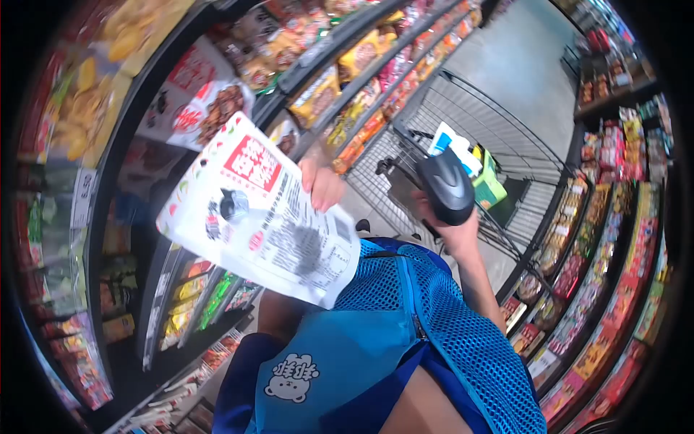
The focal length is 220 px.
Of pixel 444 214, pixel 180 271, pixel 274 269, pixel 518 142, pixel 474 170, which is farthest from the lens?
pixel 474 170

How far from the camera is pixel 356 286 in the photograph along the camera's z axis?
333 millimetres

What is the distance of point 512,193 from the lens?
764 millimetres

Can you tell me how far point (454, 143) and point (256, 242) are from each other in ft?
3.097

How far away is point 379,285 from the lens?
1.017 feet

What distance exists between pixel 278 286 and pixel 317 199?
0.126 meters

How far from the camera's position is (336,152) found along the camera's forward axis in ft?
3.035

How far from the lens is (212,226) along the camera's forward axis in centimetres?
18.3

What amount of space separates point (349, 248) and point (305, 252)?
70mm

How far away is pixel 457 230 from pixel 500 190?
71.2cm

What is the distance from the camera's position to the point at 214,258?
187mm

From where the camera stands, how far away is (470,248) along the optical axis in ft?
0.936

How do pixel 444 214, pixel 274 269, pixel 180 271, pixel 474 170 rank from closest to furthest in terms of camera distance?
pixel 274 269
pixel 444 214
pixel 180 271
pixel 474 170

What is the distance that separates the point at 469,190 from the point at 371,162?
3.856 feet

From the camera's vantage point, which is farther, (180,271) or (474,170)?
(474,170)

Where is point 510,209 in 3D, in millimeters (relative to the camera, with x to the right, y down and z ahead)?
(710, -15, 754)

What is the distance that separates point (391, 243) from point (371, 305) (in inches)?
8.51

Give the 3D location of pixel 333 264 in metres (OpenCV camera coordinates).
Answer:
(-0.014, 0.068, 0.286)

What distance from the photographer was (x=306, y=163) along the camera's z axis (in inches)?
11.75

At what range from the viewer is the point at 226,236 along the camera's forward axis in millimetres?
196

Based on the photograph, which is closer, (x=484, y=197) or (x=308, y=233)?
(x=308, y=233)

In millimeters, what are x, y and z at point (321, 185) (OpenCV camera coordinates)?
(-31, -37, 299)
